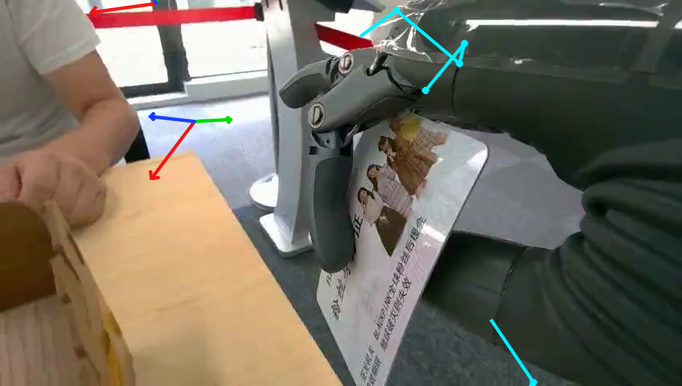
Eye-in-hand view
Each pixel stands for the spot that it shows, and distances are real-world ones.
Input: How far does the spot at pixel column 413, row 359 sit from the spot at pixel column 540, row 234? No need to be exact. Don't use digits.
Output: Nine hundred three millimetres
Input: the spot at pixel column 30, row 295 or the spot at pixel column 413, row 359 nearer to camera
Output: The spot at pixel column 30, row 295
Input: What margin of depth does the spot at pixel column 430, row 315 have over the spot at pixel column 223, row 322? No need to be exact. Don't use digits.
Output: Eight hundred sixty-one millimetres
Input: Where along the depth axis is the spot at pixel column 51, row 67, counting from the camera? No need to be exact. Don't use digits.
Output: Five hundred seventy-three millimetres
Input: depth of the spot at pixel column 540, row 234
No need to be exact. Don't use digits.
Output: One thousand five hundred thirty-four millimetres
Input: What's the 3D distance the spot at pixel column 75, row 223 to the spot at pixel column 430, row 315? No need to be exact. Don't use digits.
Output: One thousand thirty-two millimetres
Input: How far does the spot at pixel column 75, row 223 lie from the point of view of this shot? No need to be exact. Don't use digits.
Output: Three hundred seventy-three millimetres
